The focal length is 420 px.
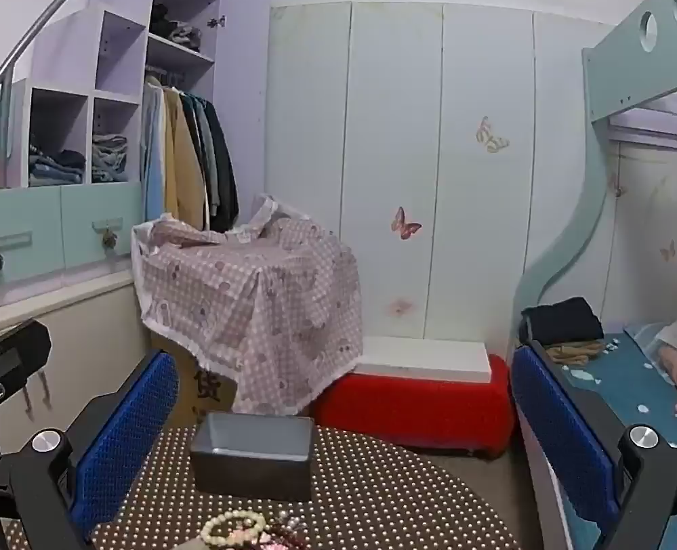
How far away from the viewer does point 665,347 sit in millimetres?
1219

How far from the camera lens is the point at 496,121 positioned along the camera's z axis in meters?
1.562

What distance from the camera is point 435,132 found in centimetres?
163.7

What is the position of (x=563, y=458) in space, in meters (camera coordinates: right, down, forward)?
(0.054, 0.046, 0.084)

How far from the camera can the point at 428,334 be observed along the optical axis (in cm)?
183.5

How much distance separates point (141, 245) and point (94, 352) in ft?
1.232

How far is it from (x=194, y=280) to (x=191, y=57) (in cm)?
106.1

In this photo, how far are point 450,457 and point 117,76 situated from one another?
197.7 cm

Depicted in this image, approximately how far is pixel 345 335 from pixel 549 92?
1.313 m

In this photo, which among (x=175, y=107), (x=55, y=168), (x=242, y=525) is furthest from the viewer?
(x=175, y=107)

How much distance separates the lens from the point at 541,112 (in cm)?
150.1

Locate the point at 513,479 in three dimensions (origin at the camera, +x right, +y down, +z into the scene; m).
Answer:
(0.668, 0.803, 1.387)

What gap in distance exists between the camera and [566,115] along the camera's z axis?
1.474m

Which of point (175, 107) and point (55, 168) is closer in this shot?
point (55, 168)

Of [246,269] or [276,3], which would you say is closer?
[246,269]

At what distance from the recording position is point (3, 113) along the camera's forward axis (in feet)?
2.540

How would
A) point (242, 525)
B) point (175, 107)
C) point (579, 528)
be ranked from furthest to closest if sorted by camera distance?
1. point (175, 107)
2. point (579, 528)
3. point (242, 525)

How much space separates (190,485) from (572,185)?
170.3cm

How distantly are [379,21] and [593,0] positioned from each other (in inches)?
40.12

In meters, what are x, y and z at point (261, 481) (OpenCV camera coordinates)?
(-0.091, 0.247, 0.451)

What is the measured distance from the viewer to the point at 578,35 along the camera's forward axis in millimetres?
1374

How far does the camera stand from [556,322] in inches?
56.79

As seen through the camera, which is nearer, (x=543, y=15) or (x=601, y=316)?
(x=543, y=15)
